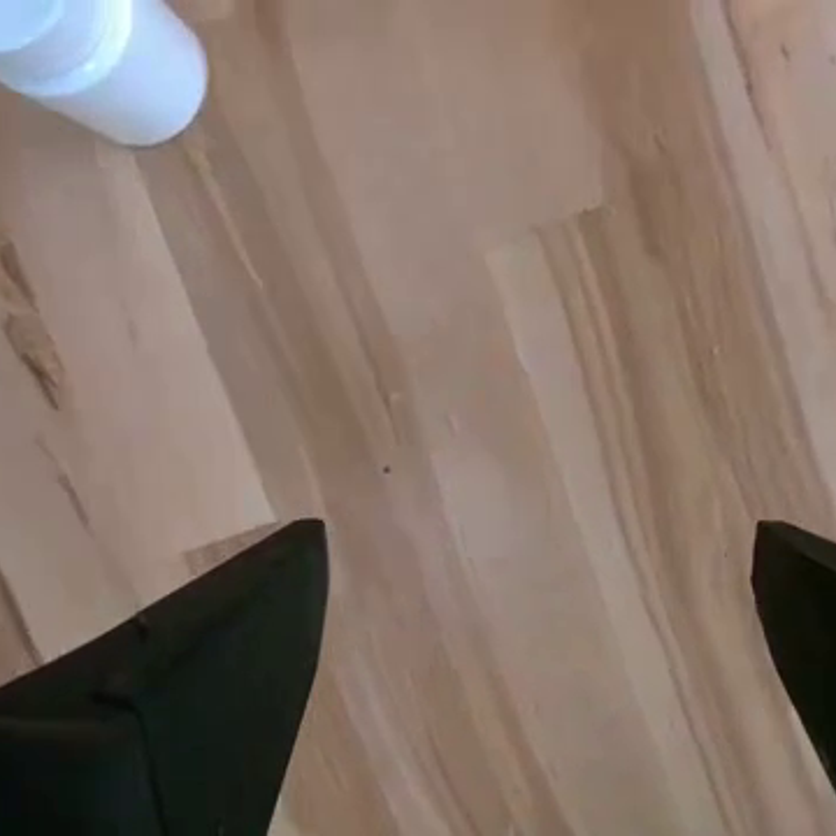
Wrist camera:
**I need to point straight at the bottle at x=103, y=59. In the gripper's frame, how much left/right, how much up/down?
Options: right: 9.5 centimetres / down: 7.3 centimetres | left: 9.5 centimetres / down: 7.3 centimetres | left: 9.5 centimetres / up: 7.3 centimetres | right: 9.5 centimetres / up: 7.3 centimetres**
left: 9.5 centimetres / up: 7.3 centimetres

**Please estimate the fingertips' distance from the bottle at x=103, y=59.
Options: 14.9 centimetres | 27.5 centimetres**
14.9 centimetres

